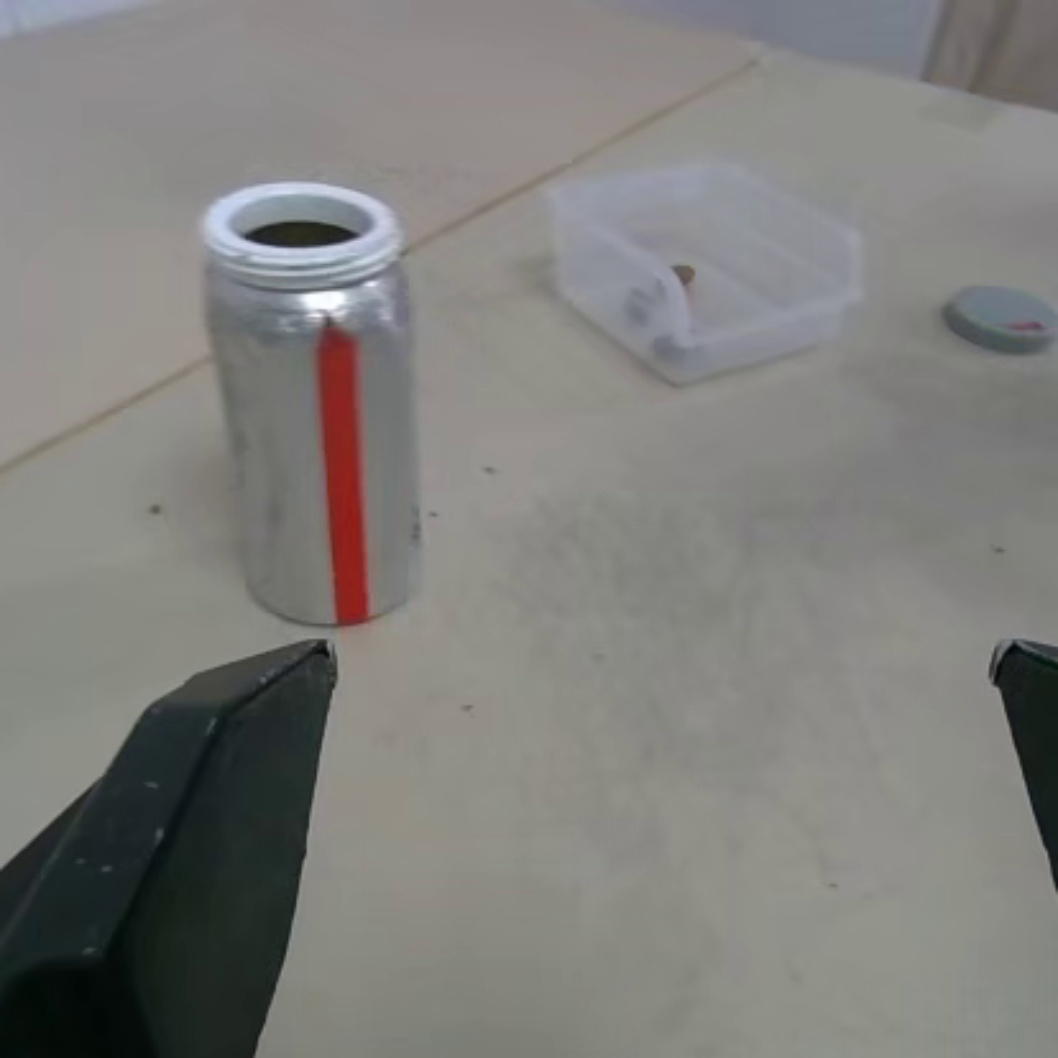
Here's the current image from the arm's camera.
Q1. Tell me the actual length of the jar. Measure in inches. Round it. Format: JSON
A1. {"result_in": 5}

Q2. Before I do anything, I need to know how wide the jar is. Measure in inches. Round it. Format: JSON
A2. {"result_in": 2}

